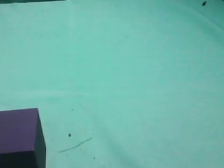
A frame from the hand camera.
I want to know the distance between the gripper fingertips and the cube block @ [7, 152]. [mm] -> 136 millimeters.
